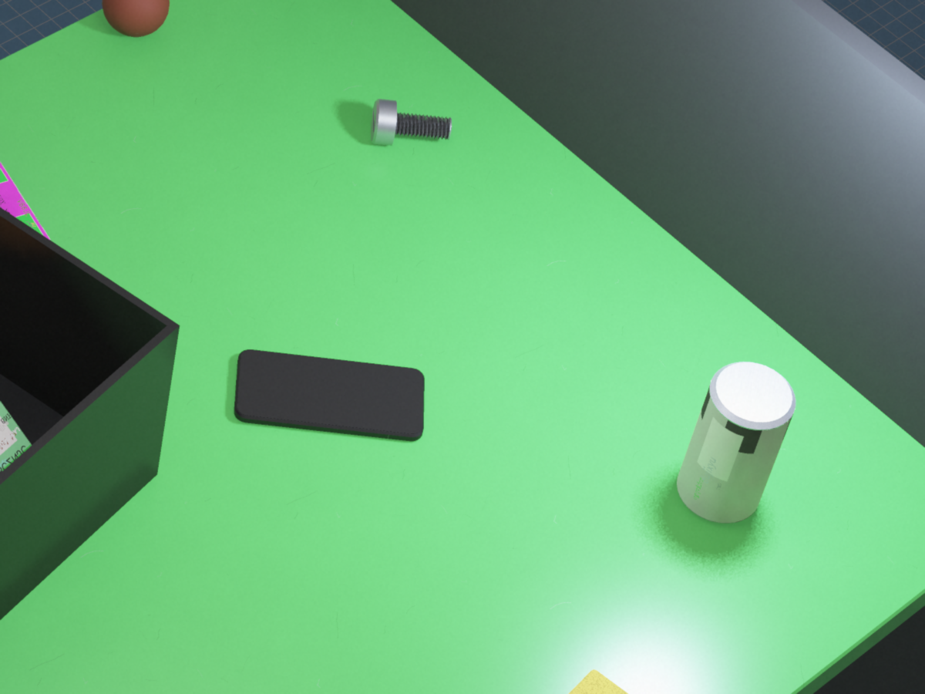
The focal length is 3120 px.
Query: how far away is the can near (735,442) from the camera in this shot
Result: 2.33 m
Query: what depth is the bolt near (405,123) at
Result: 2.60 m
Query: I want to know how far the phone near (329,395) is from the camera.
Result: 2.41 m
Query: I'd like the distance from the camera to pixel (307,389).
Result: 2.41 m
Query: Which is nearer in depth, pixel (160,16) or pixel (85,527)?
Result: Pixel (85,527)
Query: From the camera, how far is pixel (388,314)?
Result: 2.49 m
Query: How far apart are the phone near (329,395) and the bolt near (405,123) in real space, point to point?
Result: 0.30 m
